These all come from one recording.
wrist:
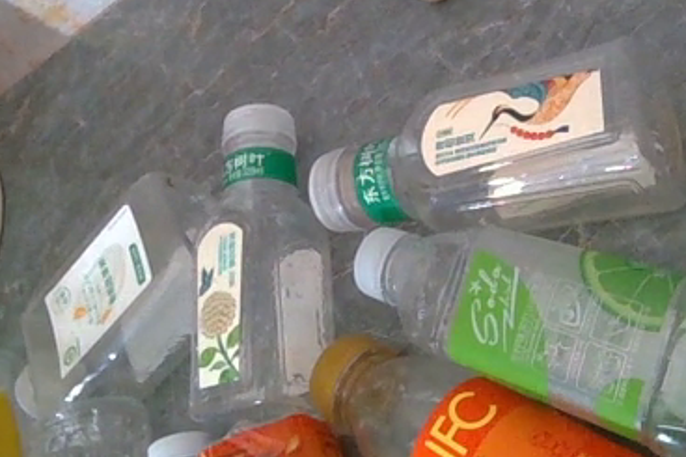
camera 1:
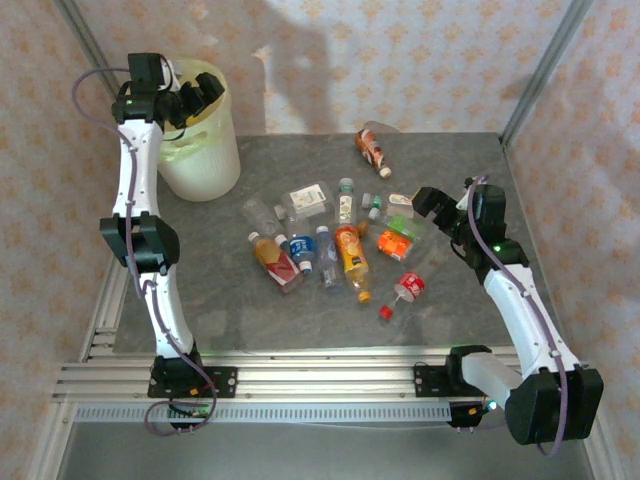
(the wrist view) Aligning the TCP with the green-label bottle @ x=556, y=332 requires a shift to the right.
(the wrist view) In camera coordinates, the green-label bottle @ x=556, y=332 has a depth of 0.242 metres.
